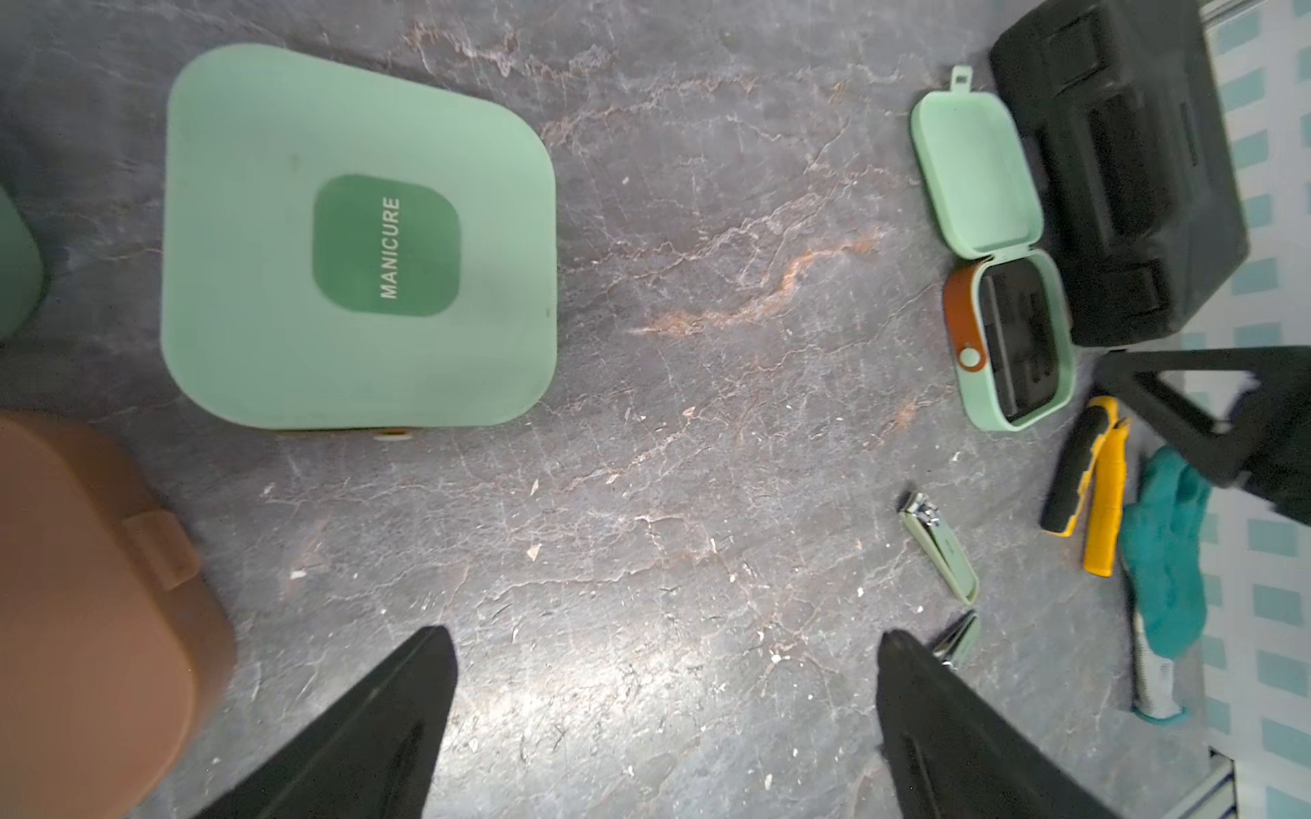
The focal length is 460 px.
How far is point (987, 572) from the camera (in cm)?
31.0
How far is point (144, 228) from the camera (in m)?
0.141
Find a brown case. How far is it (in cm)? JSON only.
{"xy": [116, 633], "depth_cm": 11.4}
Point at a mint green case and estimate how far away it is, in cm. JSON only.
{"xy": [362, 192], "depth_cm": 14.2}
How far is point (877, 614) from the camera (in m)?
0.264
